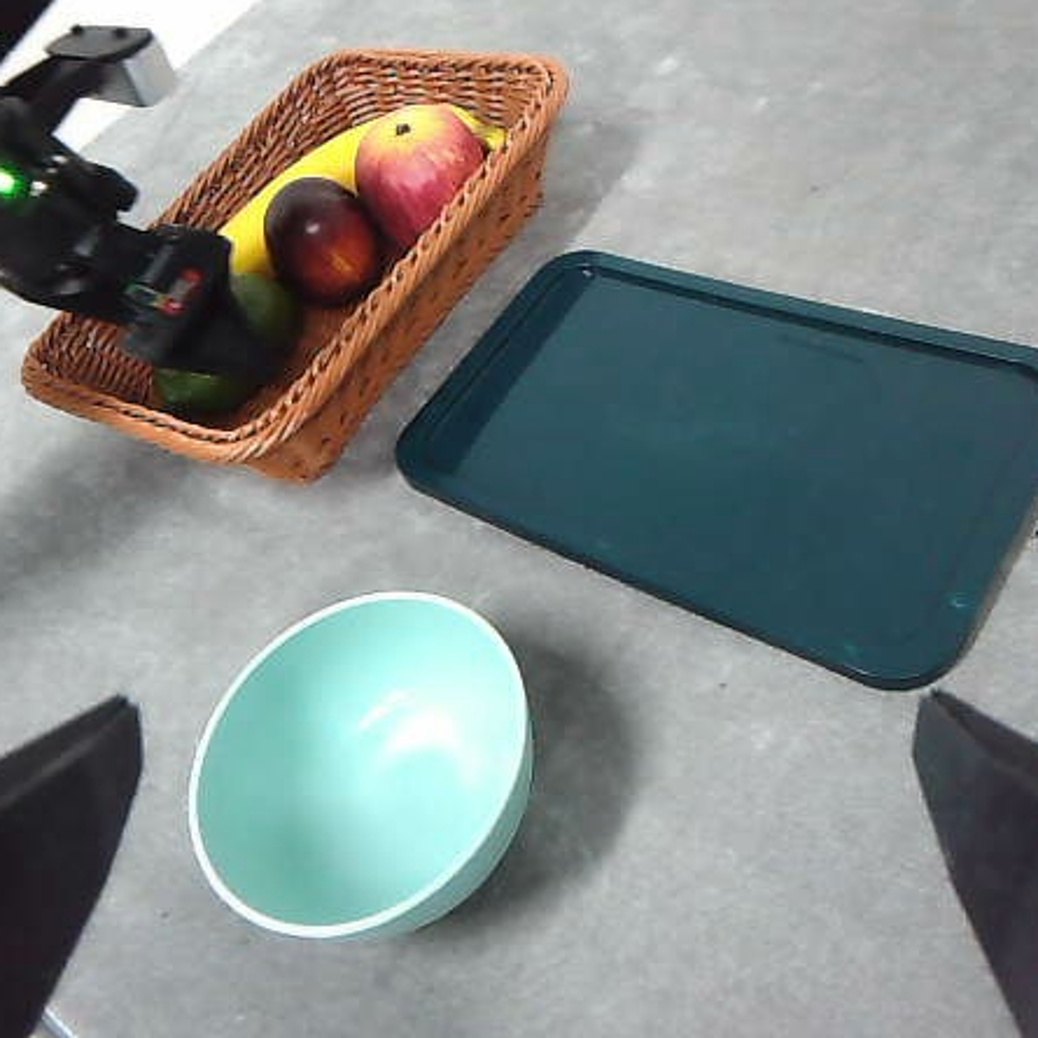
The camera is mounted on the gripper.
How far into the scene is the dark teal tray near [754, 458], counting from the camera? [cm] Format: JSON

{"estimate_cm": 44.1}

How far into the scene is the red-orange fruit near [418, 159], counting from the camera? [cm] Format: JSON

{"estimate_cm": 53.3}

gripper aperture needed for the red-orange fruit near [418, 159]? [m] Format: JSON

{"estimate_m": 0.067}

